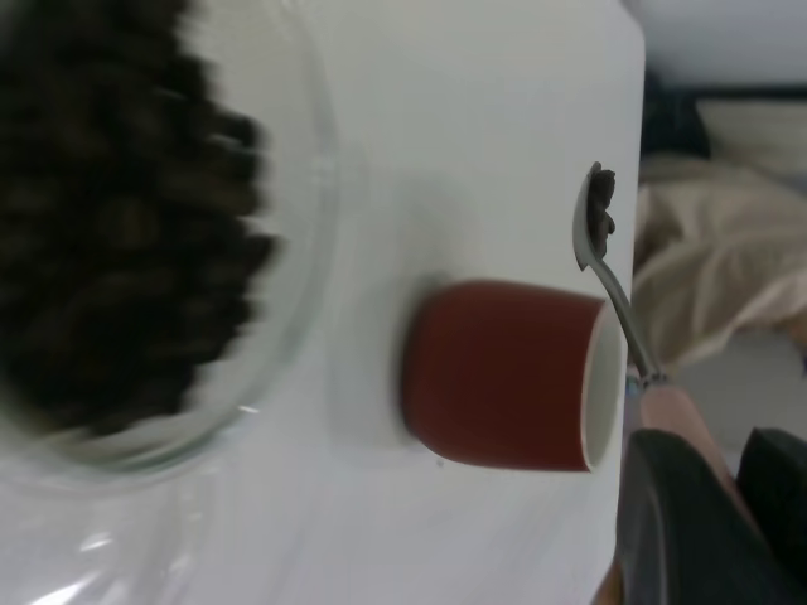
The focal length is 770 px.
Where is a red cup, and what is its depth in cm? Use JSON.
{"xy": [511, 381], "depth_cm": 33.0}
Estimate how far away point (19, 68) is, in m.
0.10
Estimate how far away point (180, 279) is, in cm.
13.5
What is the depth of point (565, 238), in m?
0.60
